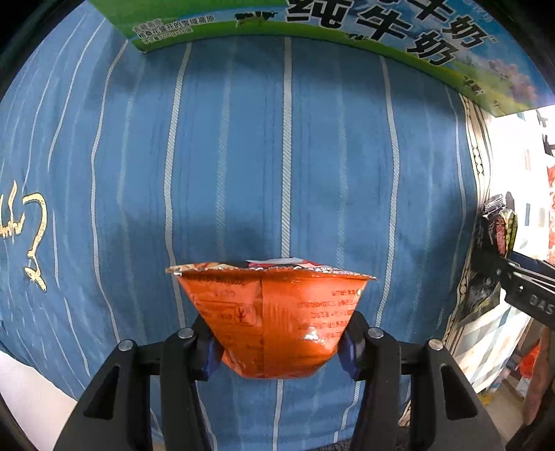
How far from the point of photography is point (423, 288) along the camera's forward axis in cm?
12.0

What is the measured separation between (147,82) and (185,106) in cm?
4.0

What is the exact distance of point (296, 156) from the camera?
102 mm

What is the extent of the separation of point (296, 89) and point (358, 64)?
0.05 m

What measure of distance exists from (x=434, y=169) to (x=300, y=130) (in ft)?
0.30

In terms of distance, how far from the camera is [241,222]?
0.347 ft

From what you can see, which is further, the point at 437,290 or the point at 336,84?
the point at 437,290

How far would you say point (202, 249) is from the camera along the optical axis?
0.11 m

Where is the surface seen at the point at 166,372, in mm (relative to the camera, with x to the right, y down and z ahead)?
(-38, 46, 52)

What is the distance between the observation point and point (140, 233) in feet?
0.34

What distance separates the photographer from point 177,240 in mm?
105

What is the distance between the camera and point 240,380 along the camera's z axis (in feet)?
0.40

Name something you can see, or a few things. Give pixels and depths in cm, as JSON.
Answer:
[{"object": "orange snack packet", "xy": [273, 312], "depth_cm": 7.0}, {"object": "blue striped cloth", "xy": [242, 156], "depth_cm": 10.0}]

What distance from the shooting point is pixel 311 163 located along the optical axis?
0.10 m

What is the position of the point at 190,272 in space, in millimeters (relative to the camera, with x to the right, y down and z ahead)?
(-32, 13, 70)

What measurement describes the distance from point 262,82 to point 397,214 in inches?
4.21

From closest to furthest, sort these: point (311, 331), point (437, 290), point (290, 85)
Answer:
point (311, 331) → point (290, 85) → point (437, 290)
